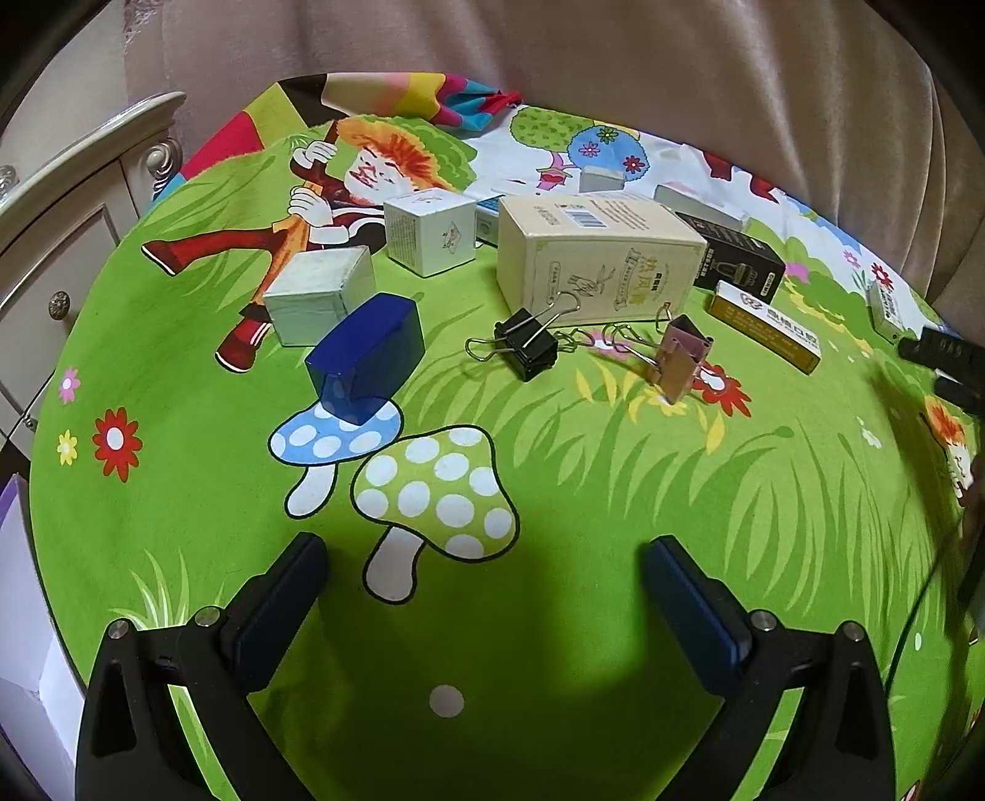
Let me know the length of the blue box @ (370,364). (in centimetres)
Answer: 5.3
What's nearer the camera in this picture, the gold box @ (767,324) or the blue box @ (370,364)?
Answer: blue box
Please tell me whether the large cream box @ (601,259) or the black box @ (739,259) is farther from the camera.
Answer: black box
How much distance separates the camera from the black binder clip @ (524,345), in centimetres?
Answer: 14.9
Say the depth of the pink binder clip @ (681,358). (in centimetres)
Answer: 13.8
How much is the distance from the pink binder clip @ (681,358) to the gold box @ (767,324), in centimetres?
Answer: 9.7
